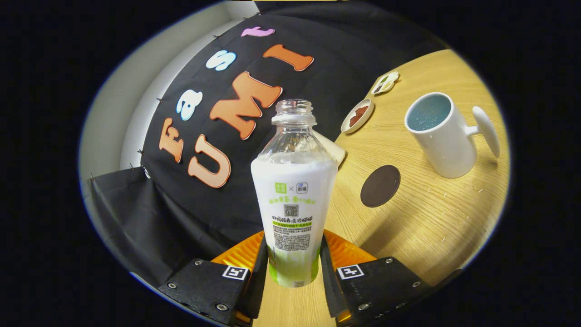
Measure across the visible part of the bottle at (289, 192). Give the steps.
Actual size ≈ 5.1 cm
Endpoints: (254, 185), (330, 200)
Size in the image = √((330 - 254)² + (200 - 185)²) = 77 px
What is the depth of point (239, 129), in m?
0.690
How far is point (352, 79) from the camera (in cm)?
63.0
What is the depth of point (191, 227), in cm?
70.4
